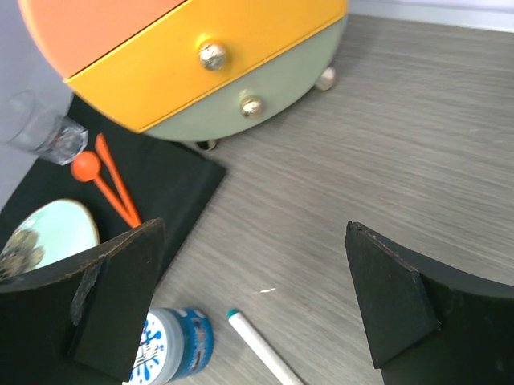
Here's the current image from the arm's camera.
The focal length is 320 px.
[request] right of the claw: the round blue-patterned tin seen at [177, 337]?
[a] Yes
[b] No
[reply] b
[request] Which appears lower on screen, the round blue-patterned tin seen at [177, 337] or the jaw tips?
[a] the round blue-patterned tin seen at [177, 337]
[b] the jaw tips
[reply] a
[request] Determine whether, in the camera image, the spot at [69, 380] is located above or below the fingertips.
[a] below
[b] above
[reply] a
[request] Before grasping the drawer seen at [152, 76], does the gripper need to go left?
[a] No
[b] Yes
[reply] b
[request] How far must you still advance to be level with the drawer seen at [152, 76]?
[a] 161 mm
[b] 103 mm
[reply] a
